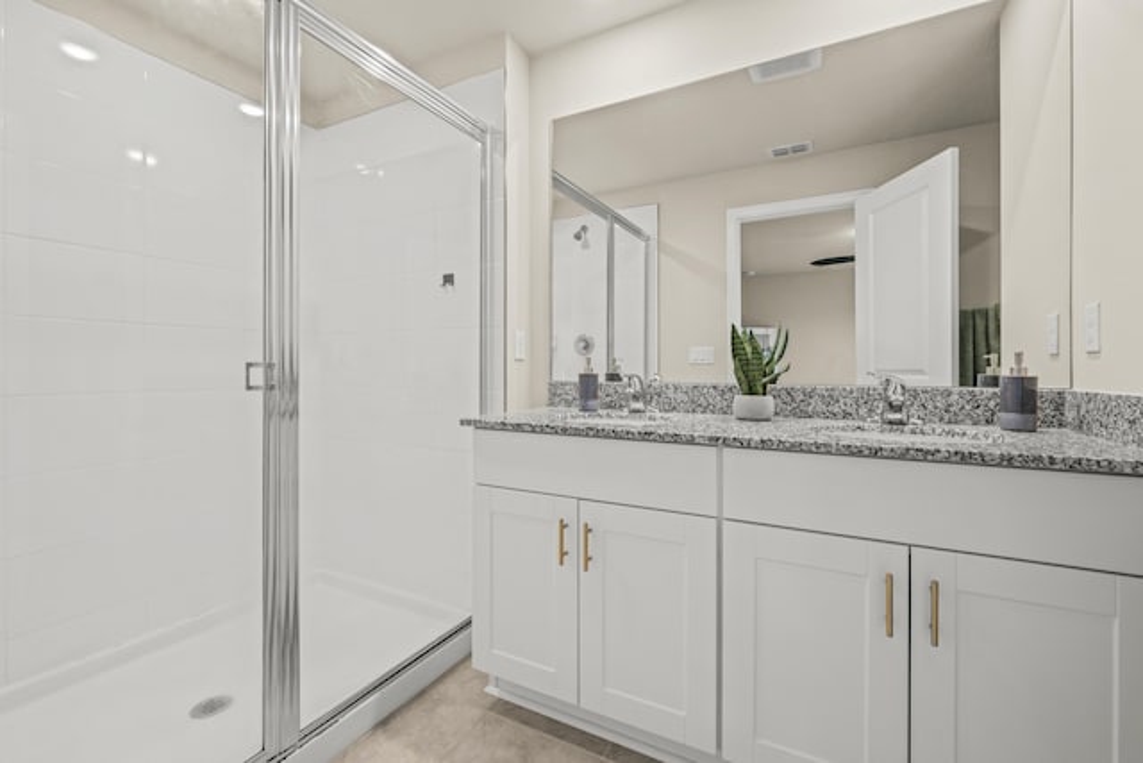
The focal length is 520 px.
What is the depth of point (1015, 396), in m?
1.278
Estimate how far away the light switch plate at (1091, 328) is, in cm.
119.8
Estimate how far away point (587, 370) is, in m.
1.898
